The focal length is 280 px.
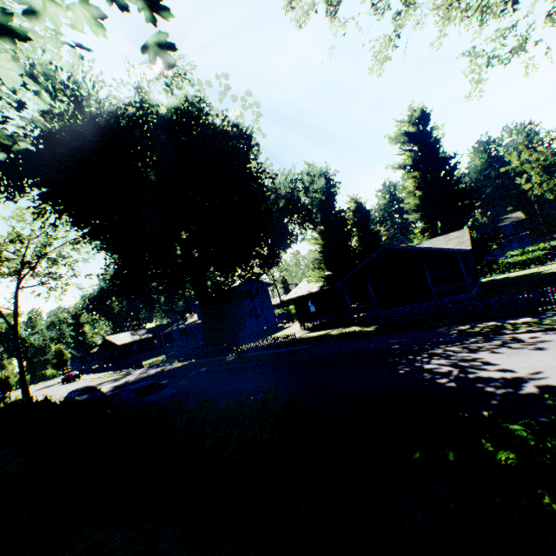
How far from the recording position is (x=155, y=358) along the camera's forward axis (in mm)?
54125

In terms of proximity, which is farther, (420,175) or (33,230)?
(420,175)

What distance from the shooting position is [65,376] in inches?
2014

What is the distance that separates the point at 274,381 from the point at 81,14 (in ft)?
49.9

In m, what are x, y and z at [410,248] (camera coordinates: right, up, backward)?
(11.29, 2.48, -23.69)

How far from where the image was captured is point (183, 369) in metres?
29.4

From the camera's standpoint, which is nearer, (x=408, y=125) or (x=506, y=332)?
(x=506, y=332)

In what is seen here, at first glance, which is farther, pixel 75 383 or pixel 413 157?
pixel 75 383

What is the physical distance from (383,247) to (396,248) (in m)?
1.11

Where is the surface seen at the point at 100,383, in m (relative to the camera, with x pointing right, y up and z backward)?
(-23.29, -13.83, -36.44)

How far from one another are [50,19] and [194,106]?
2676 centimetres

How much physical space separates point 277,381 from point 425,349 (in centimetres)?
782

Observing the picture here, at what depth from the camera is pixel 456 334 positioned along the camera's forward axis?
1505cm

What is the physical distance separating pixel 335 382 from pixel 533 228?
94.6 m

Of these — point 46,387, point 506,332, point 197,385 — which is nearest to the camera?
point 506,332

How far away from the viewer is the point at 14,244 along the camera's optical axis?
31250 mm

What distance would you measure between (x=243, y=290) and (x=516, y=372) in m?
42.9

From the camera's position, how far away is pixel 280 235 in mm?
35875

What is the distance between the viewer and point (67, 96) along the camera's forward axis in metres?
18.6

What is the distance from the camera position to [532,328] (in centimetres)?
1258

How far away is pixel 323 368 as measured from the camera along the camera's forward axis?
15.4 m

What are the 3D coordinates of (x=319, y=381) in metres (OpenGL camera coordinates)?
(1.99, -4.99, -13.38)

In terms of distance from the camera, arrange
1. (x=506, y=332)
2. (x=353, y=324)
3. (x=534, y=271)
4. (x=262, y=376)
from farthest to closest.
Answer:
(x=534, y=271) → (x=353, y=324) → (x=262, y=376) → (x=506, y=332)
